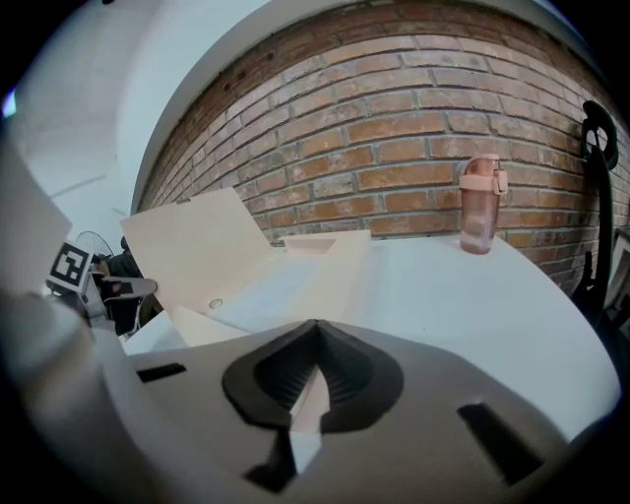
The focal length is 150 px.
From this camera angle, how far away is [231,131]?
386 millimetres

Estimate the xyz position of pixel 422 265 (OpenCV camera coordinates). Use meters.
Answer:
(0.197, 0.033, 0.244)

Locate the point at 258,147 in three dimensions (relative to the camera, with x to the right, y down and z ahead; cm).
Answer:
(-18.2, -30.8, 38.4)

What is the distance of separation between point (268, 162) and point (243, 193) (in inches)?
5.97

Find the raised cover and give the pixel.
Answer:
[191,241]

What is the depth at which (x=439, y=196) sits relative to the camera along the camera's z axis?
11.04 inches

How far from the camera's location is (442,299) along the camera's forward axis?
0.16 m

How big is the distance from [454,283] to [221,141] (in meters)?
0.76

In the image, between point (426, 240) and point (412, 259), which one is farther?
point (426, 240)

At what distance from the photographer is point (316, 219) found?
42.2cm

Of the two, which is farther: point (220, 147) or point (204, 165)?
point (204, 165)

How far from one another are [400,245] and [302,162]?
32.8cm

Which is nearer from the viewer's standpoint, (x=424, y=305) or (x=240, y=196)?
(x=424, y=305)

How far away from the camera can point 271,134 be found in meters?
0.35

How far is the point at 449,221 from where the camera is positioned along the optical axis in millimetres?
293

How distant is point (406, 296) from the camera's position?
0.19 metres

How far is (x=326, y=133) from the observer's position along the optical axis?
1.022 feet

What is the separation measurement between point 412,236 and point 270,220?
43.4 cm
